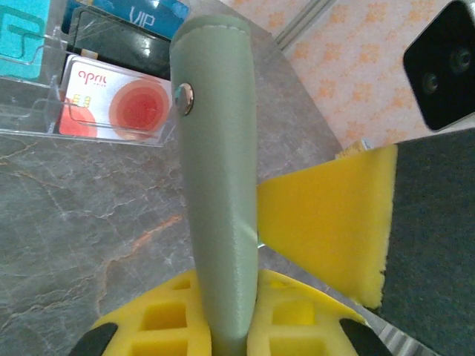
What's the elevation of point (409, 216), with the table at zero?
Roughly 6.9 in
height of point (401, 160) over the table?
Roughly 7.1 in
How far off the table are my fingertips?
Roughly 4.7 in
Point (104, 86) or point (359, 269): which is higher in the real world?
Point (359, 269)
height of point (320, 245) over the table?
Roughly 6.2 in
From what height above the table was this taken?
Roughly 7.5 in
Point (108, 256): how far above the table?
Roughly 0.0 in
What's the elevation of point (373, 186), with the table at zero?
Roughly 6.8 in
